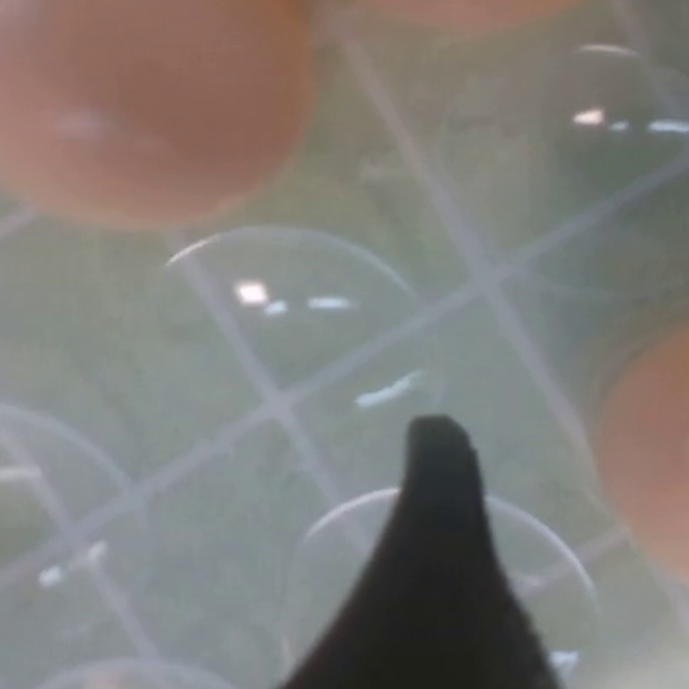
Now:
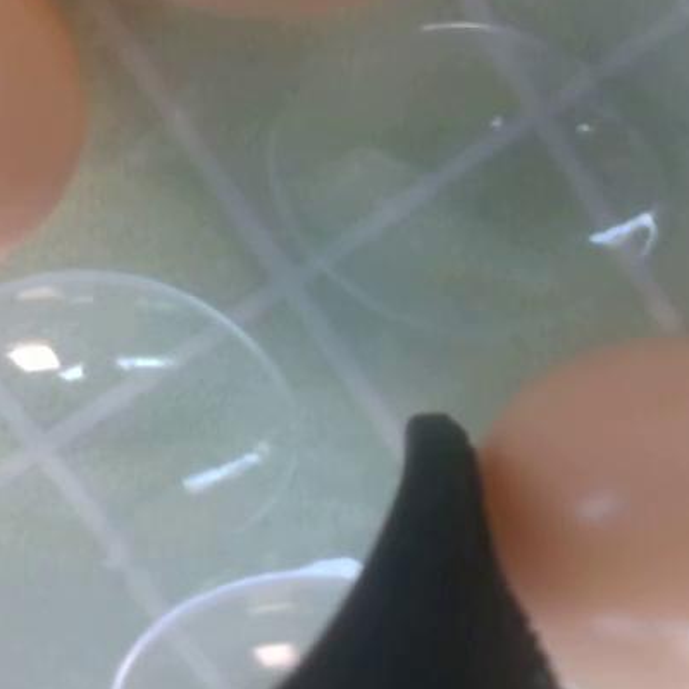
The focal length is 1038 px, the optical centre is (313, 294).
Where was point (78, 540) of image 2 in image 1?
[271, 437]
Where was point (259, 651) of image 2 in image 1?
hidden
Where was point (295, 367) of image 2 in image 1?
[452, 313]
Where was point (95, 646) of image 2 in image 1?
[278, 525]
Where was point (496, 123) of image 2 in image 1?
[627, 129]
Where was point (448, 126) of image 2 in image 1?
[588, 129]
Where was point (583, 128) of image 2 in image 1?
out of view
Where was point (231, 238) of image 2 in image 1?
[410, 207]
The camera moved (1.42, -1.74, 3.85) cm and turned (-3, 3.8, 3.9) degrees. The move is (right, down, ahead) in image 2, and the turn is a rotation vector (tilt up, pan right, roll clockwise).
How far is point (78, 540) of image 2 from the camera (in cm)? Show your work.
Same point in image 1: (271, 437)
Lens distortion: small
Corrected for the turn = (271, 437) rotated by (3, -3.8, -3.9) degrees = (210, 387)
Parallax in y = 387 − 540 = -153 px
Pixels from centre = 387 − 294 = 93 px
Depth = (focal length × move down − pixels from centre × move ahead) / parallax = (1038 × (-1.74) − 93 × 3.85) / (-153) = (-1806.12 − 358.05) / (-153) = -2164.17 / (-153) = 14.1 cm
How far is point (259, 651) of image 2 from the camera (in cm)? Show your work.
Same point in image 1: hidden, so can't triangulate
Estimated depth ≈ 14.8 cm
